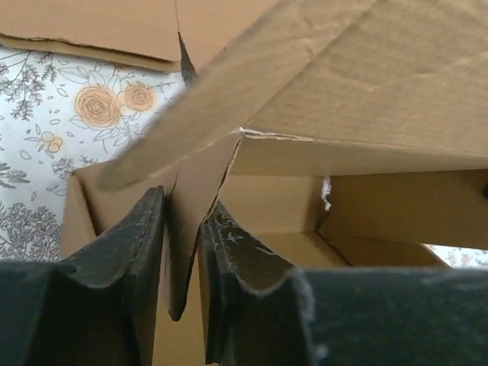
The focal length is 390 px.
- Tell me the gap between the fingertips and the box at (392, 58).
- 8.5 centimeters
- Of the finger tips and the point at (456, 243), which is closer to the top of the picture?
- the finger tips
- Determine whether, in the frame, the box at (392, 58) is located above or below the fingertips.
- above
